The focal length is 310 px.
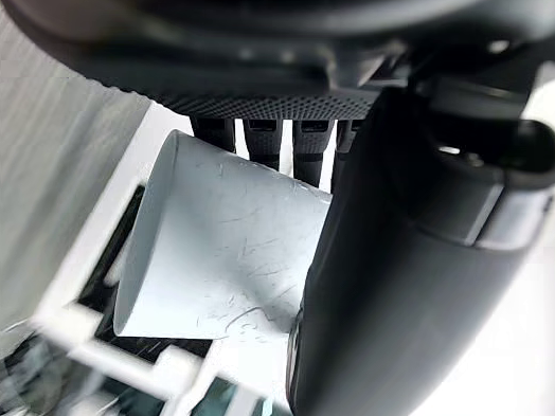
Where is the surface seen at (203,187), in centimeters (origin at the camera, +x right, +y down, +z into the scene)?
(-2.2, -0.6, 9.4)

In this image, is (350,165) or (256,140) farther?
(256,140)

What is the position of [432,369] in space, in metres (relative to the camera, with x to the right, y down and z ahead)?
(0.030, 0.031, 0.059)

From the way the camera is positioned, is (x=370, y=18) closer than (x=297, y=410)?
Yes

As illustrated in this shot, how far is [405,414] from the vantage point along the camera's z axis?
0.07 m

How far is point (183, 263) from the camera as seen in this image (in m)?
0.09

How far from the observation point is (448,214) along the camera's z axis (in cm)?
4.2

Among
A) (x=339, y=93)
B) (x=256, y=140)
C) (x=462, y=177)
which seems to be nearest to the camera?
(x=462, y=177)

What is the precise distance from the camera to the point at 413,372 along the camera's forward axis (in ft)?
0.20

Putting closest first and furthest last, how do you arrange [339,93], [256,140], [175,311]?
[339,93]
[175,311]
[256,140]

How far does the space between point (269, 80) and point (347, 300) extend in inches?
1.59

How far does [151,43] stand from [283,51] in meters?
0.02

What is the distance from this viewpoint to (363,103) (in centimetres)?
7.1

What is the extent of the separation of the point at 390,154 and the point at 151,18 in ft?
0.12

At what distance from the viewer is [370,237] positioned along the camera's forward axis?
4.8cm

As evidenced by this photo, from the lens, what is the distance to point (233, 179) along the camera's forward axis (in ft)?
0.33

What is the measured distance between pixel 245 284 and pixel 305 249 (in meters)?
0.02

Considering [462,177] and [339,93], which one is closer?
[462,177]

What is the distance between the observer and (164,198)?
89 millimetres

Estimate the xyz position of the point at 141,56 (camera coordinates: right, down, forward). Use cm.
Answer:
(-2.2, -2.4, 5.1)

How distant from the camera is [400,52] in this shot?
0.04m

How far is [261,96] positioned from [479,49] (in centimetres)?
3.8
